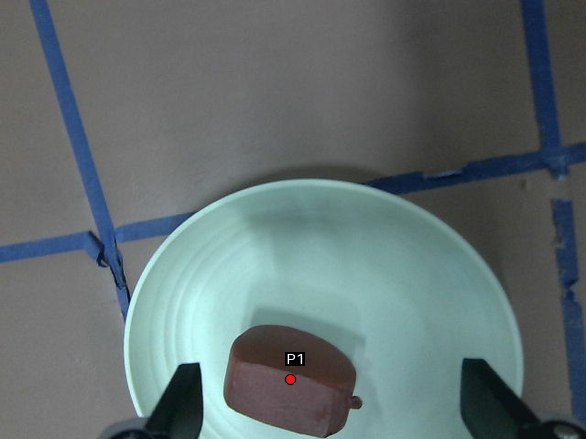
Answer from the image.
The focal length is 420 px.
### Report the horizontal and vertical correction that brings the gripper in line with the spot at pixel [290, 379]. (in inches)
0.6 in to the left and 0.6 in down

